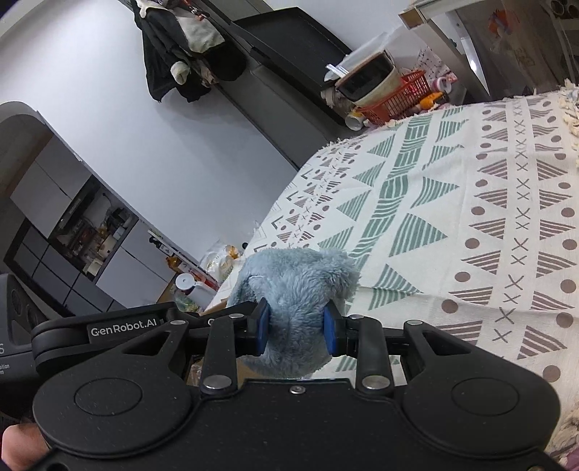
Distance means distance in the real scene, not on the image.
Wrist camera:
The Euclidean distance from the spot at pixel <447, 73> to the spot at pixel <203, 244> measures 145.2 cm.
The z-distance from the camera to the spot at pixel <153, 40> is 93.4 cm.
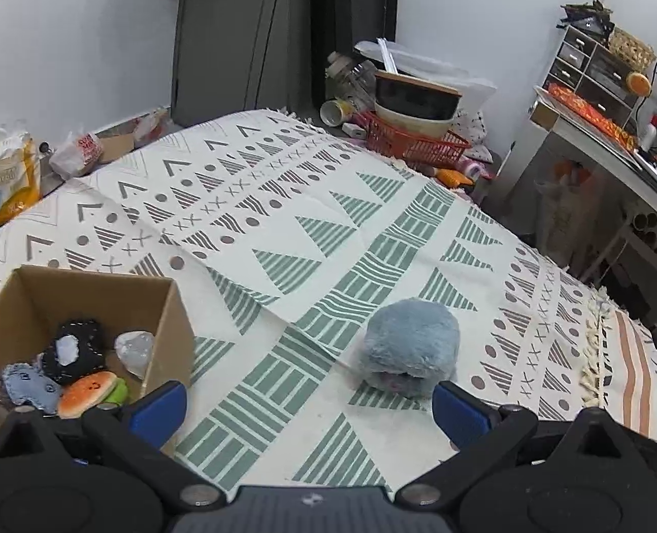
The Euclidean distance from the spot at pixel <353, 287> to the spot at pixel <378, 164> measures 29.2 cm.
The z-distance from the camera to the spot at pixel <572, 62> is 61.3 cm.
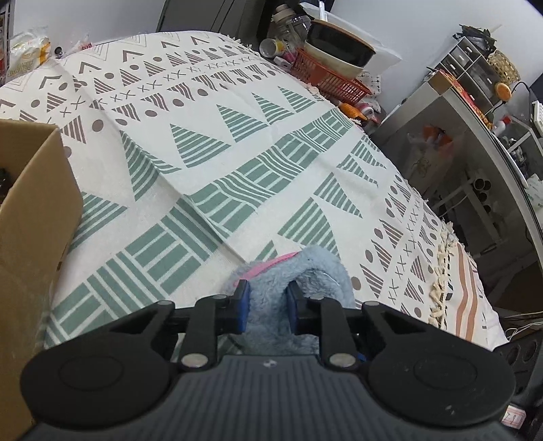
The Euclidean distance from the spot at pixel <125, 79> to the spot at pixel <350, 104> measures 50.4 cm.
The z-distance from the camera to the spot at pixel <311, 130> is 38.9 cm.
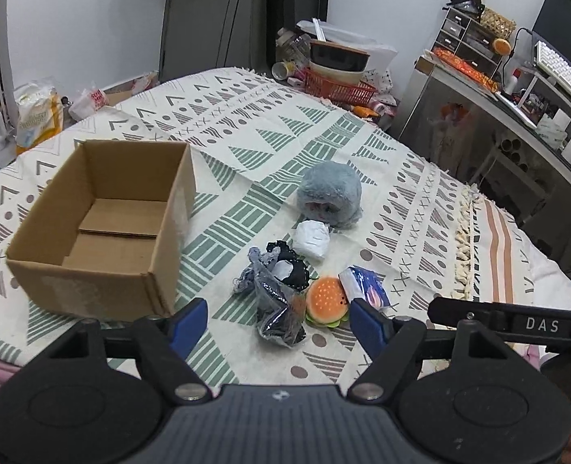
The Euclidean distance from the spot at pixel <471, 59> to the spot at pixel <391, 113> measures 34.1 cm.
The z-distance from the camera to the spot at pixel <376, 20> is 87.6 cm.
